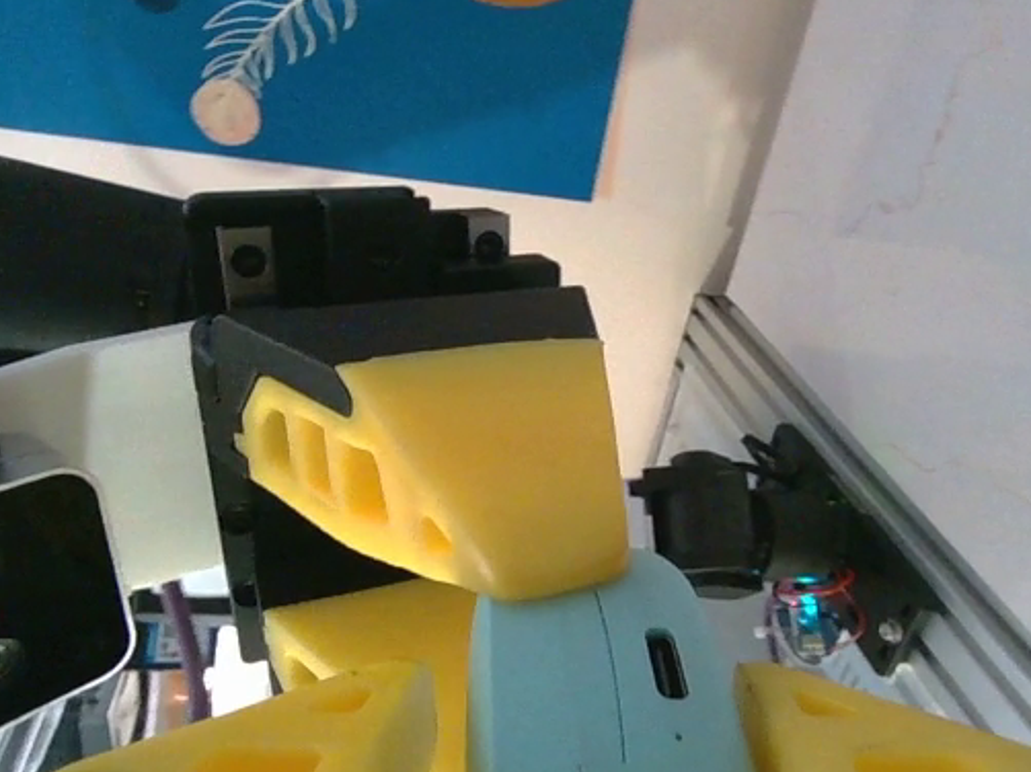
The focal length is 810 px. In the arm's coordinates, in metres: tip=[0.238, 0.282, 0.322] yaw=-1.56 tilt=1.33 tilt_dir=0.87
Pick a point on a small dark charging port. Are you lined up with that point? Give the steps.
Small dark charging port: pixel (662, 666)
Spot straight below the gripper: right of the image
Offset right in the image ≈ 0.017 m, ignoring height (the point only appears left of the landing spot because of the viewpoint)
Offset up in the image ≈ 0.005 m
Image right, in the arm's axes = (cos(yaw), sin(yaw)) = (cos(-1.56), sin(-1.56)) = (0.011, -1.000)
Image up, in the arm's axes = (-sin(yaw), cos(yaw)) = (1.000, 0.011)
Move = offset right × image right + offset up × image up = 0.017 × (0.011, -1.000) + 0.005 × (1.000, 0.011) = (0.005, -0.017) m
New position = tip + move = (0.238, 0.282) + (0.005, -0.017) = (0.243, 0.265) m
Distance to move = √(0.005² + (-0.017)²) = 0.018 m
Lined up (within 0.02 m)? 0.018 < 0.02, so yes
